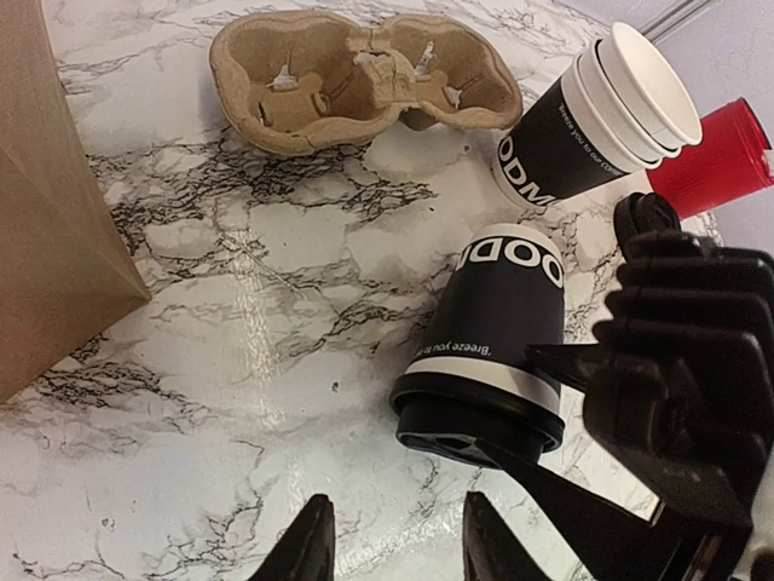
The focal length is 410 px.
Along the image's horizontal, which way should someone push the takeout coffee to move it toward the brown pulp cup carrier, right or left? left
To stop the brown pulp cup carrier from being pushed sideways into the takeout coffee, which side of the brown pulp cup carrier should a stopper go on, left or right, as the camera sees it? right
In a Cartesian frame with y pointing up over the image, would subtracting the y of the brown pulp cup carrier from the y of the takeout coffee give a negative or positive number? negative
